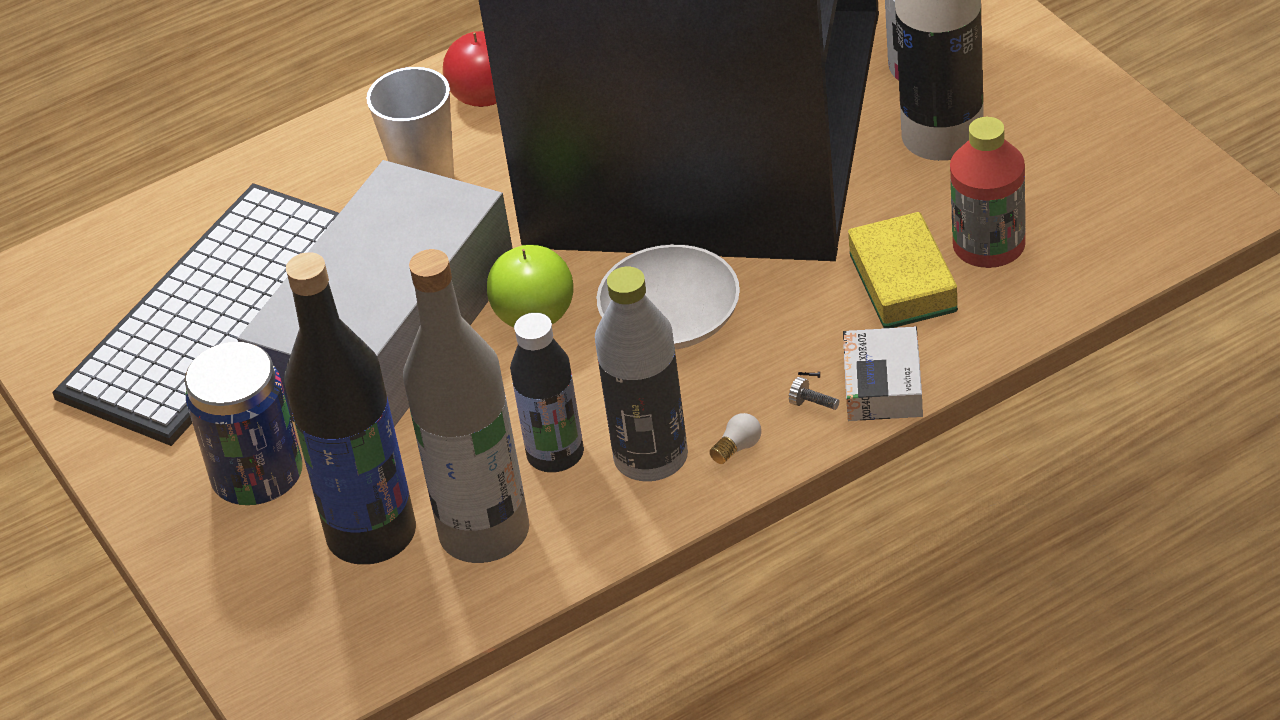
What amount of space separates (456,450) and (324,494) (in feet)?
0.422

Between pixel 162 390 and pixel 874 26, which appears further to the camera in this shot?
pixel 874 26

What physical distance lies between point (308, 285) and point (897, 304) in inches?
22.08

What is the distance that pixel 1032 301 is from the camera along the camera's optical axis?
8.333 ft

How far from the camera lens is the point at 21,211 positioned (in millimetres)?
3831

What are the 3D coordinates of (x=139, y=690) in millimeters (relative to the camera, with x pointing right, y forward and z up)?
(-553, 3234, -365)

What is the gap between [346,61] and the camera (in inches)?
156.89

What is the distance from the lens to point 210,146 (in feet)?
12.750

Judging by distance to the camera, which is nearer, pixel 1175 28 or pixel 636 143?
pixel 636 143

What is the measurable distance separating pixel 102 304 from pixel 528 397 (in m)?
0.483

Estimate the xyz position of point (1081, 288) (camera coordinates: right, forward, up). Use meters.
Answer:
(0.384, 2.545, 0.062)

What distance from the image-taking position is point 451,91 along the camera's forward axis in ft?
9.118

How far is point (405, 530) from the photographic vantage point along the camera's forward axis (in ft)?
7.873

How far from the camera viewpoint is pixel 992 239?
2551 millimetres

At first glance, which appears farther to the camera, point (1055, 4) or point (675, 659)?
point (1055, 4)

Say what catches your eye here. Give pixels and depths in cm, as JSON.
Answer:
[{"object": "jar", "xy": [242, 423], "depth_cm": 238.5}, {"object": "bolt", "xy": [805, 393], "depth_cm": 246.8}]

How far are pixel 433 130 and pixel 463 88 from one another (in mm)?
127

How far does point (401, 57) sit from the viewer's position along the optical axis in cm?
397.9
